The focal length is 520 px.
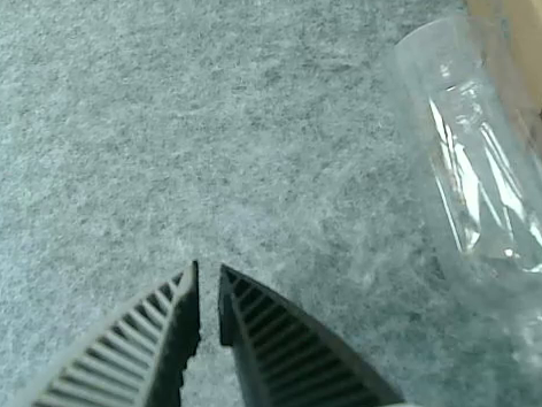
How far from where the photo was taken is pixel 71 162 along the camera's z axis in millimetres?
244

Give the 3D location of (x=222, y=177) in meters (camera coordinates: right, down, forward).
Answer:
(-0.021, -0.011, 0.219)

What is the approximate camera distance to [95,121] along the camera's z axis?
25.3cm

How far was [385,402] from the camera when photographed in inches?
3.22

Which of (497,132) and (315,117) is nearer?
(497,132)

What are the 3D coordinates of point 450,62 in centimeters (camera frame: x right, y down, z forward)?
(5.9, -4.6, 17.1)

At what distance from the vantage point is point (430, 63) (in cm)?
17.4

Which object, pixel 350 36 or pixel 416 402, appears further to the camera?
pixel 350 36

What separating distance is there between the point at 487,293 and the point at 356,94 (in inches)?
4.10

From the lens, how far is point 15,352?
20.3cm

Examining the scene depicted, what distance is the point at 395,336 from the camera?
0.173 meters

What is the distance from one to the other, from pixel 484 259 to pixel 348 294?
0.050 meters

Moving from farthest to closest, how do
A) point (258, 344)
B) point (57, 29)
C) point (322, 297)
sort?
point (57, 29) → point (322, 297) → point (258, 344)

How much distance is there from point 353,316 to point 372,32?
0.432 ft

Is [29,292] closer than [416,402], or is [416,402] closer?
[416,402]

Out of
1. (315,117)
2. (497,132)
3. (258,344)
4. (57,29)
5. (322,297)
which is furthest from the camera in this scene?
(57,29)

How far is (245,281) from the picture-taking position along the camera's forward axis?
0.122 metres

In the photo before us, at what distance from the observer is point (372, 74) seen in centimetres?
22.6

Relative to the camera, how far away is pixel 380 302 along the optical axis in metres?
0.180

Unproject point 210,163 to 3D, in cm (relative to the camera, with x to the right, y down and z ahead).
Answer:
(-2.6, -1.7, 22.4)

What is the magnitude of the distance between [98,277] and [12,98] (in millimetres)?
130

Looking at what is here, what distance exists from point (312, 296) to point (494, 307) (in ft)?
0.191

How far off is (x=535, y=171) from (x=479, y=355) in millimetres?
59
